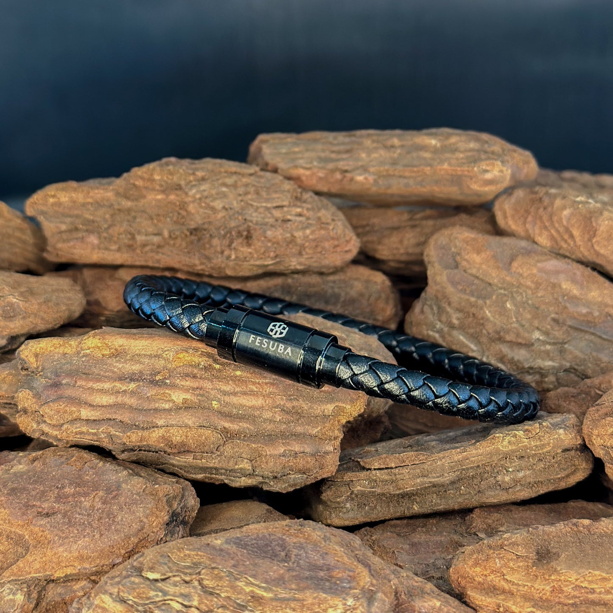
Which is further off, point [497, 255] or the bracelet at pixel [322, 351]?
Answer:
The farther one is point [497, 255].
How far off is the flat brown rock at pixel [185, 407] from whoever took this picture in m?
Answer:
It's about 0.150 m away.
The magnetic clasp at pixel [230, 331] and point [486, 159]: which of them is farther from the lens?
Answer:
The farther one is point [486, 159].
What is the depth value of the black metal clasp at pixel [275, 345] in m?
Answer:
It's roughly 0.149 m from the lens.
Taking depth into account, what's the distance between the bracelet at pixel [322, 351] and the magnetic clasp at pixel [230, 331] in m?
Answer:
It's about 0.016 m.
